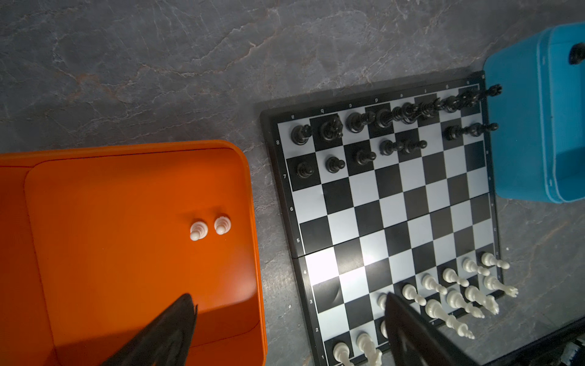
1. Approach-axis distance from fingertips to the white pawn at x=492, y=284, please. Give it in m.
0.117
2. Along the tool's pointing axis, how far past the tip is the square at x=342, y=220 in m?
0.118
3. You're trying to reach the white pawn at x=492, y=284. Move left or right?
right
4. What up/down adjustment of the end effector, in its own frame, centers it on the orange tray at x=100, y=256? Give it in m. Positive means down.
+0.047
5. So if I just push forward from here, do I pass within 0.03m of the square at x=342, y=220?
nope
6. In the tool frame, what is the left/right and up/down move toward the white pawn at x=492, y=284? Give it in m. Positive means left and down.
[-0.262, +0.135]
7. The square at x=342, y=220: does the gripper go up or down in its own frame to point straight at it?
down
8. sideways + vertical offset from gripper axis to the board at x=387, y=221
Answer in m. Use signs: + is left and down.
[-0.111, +0.050]
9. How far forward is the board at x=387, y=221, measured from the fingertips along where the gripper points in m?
0.127
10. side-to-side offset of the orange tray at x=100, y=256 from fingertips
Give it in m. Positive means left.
+0.169
